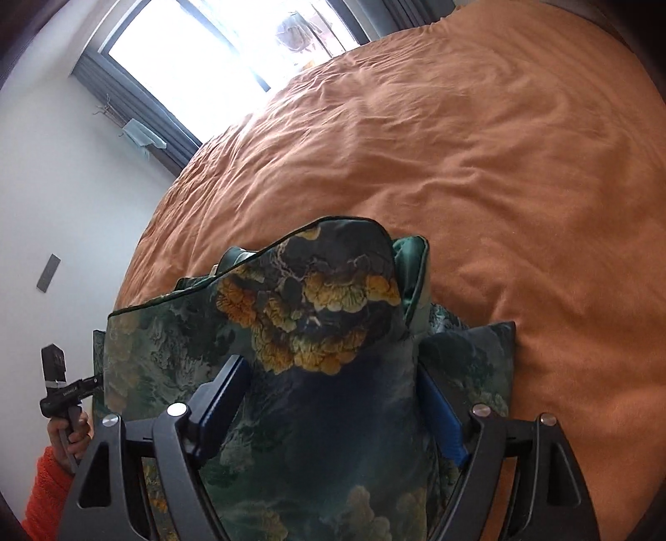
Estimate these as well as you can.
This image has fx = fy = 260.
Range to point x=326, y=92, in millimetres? 537
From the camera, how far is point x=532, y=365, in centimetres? 10.6
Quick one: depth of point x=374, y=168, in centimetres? 26.6
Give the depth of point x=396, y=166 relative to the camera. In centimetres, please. 24.9
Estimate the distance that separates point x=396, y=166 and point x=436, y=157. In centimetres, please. 4.6
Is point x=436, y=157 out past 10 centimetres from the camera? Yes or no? Yes.
